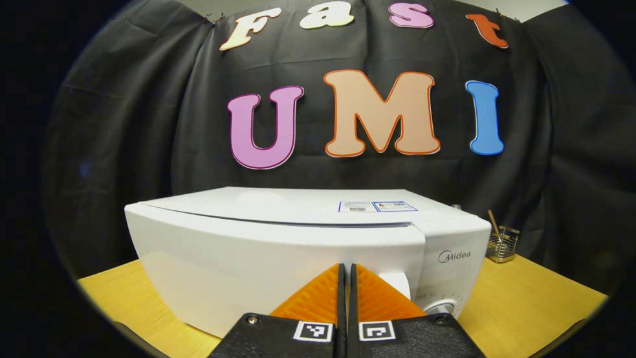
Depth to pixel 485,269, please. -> 34.3 cm
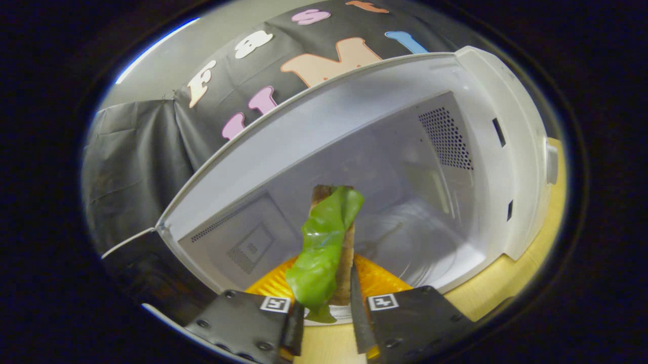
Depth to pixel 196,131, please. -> 57.4 cm
